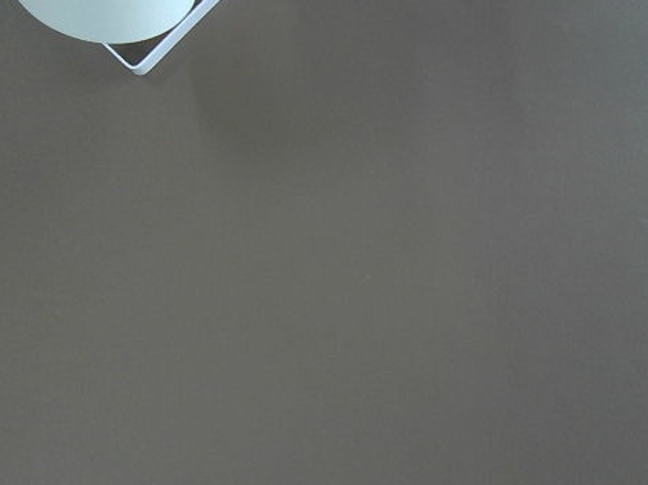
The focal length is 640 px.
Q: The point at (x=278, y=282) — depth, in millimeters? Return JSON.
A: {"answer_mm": 353}
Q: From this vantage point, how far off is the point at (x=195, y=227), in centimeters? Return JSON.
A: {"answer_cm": 35.1}
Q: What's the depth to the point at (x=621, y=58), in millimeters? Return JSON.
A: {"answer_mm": 359}
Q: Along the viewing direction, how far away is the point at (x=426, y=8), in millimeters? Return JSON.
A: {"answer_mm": 356}
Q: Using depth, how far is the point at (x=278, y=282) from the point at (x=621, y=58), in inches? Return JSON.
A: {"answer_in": 9.2}
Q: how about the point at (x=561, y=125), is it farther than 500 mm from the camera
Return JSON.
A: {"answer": false}
